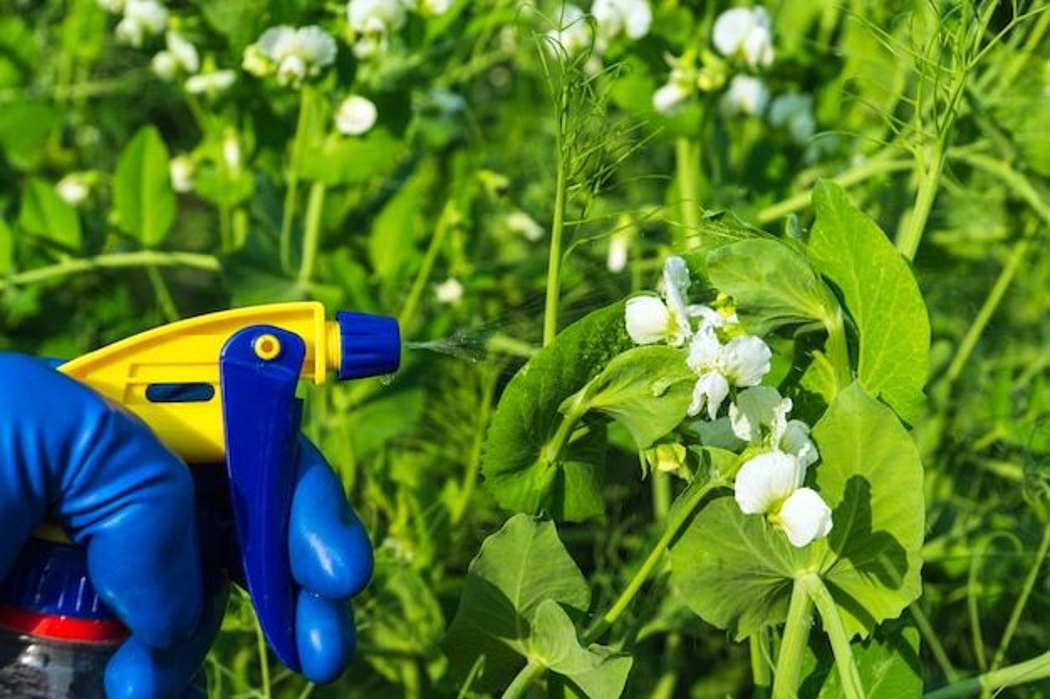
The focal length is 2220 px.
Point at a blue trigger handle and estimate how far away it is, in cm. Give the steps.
Location: (264, 470)
Edge pixels: (257, 326), (284, 664)
Apparent span = √((284 - 257)² + (664 - 326)²) = 339 px
Real span ≈ 9.2 cm
Distance from the camera = focal length · real span / apparent span = 2220 · 9.2 / 339 = 60.2 cm
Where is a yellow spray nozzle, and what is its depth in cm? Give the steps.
Location: (192, 366)
Edge pixels: (64, 372), (396, 329)
Apparent span = √((396 - 64)² + (372 - 329)²) = 335 px
Real span ≈ 9.1 cm
Distance from the camera = focal length · real span / apparent span = 2220 · 9.1 / 335 = 60.3 cm
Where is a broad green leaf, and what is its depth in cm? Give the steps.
Location: (852, 550)
Edge pixels: (698, 614), (920, 463)
Apparent span = √((920 - 698)² + (614 - 463)²) = 268 px
Real span ≈ 7.6 cm
Distance from the camera = focal length · real span / apparent span = 2220 · 7.6 / 268 = 63.0 cm
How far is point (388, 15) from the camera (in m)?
0.902
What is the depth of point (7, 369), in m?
0.562
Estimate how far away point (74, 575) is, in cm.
58.3
